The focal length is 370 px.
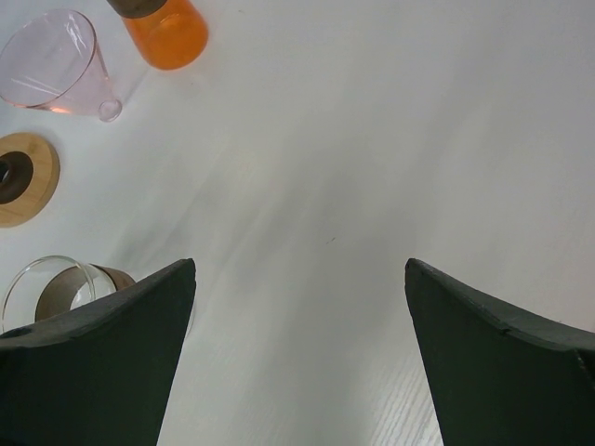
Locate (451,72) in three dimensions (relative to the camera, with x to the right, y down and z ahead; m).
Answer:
(0.156, -0.160, 0.375)

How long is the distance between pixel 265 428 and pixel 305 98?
33.0cm

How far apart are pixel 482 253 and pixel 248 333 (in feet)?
0.74

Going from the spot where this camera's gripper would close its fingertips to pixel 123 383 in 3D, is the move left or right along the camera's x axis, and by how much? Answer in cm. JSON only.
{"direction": "left", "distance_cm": 4.4}

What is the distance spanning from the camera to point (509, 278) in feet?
1.02

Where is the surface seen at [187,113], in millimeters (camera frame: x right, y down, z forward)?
(-134, -130, 423)

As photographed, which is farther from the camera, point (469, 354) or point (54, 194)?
point (54, 194)

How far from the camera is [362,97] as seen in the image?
0.39 metres

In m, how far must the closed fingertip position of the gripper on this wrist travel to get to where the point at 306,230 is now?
0.21

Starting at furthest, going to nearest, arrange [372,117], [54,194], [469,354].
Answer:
[54,194], [372,117], [469,354]

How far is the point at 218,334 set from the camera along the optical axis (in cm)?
34.6

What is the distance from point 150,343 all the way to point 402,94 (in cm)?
35.5

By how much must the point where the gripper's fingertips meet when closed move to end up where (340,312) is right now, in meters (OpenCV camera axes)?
(0.037, 0.062, 0.181)

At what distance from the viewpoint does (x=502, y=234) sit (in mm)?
323

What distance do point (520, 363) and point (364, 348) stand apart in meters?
0.26

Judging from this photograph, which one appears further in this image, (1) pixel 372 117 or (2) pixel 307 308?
(1) pixel 372 117

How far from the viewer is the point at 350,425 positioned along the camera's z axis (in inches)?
11.97

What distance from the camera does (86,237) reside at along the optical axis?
40.3 cm

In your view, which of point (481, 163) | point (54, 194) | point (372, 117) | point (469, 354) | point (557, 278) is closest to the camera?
point (469, 354)

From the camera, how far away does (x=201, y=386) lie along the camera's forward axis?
33.6cm

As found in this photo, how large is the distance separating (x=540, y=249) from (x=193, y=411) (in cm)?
34.2

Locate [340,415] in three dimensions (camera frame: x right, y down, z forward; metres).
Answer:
(0.033, 0.162, 0.307)

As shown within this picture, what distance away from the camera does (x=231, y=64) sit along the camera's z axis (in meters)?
0.43

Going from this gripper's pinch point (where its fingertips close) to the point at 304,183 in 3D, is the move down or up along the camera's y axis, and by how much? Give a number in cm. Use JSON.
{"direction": "up", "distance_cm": 6.0}

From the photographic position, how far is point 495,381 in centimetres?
8.0

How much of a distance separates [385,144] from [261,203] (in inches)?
5.46

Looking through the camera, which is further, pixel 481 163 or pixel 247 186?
pixel 247 186
